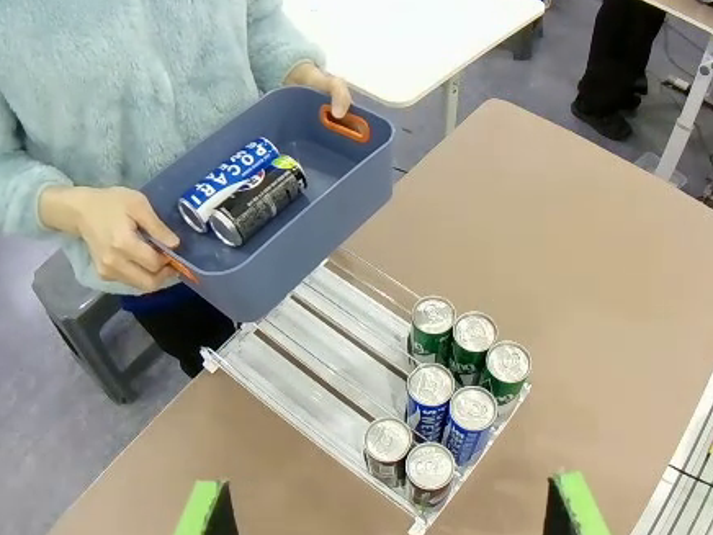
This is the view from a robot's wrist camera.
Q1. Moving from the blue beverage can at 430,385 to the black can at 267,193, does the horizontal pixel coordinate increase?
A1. no

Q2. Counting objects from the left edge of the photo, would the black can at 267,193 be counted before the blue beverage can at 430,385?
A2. yes

